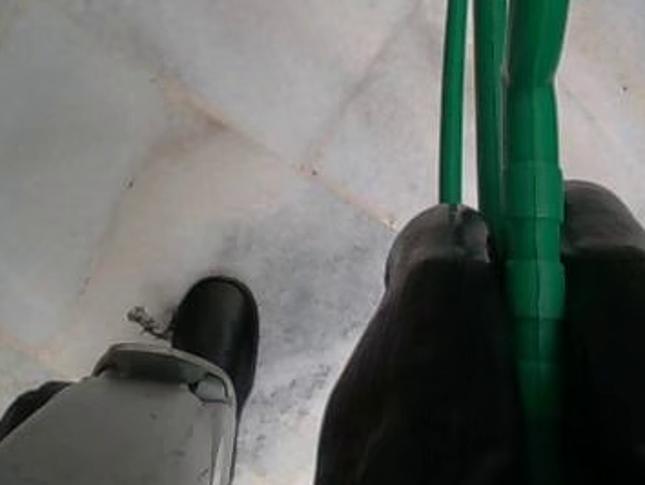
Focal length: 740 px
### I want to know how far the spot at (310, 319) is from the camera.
63.5 centimetres

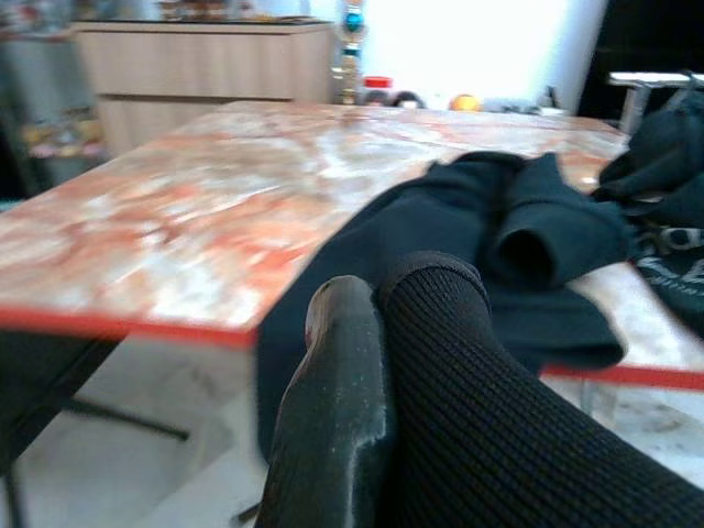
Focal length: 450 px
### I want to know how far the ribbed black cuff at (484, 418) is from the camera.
5.9 centimetres

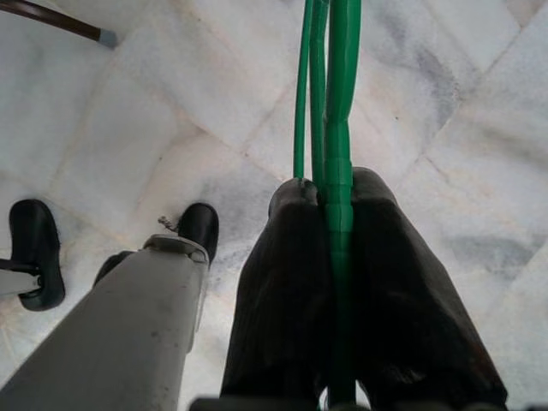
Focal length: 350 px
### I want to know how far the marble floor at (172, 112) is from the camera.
60.0 centimetres

